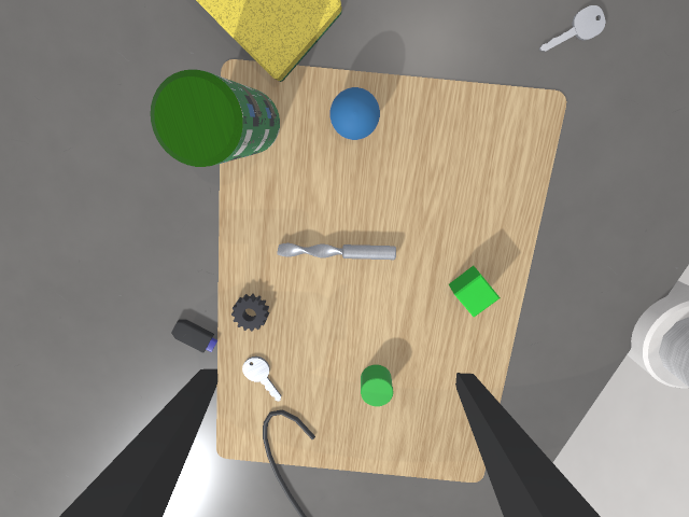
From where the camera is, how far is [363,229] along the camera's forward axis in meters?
0.402

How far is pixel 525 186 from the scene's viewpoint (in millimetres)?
386

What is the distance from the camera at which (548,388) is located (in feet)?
1.453

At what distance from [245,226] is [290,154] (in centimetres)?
7.7

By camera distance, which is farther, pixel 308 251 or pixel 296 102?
pixel 308 251

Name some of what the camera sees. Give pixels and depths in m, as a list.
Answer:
- cylinder (376, 386): 0.417 m
- ball (354, 113): 0.335 m
- can (211, 119): 0.249 m
- cube (474, 291): 0.385 m
- plug (194, 335): 0.427 m
- gear (248, 319): 0.420 m

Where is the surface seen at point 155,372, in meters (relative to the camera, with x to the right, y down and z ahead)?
(-0.191, 0.115, 0.450)

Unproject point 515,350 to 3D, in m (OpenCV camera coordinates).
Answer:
(0.166, 0.089, 0.432)

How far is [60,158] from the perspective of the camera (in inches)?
15.44

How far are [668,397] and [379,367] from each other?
45.7 centimetres

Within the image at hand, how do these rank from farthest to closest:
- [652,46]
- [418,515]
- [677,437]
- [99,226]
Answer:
[677,437]
[418,515]
[99,226]
[652,46]

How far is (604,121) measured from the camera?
0.370 m

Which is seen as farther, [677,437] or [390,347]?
[677,437]

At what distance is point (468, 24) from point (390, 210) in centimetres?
16.0

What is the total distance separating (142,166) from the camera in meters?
0.392

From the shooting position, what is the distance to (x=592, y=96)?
1.198 ft

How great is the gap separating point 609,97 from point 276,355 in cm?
37.3

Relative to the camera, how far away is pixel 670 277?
16.01 inches
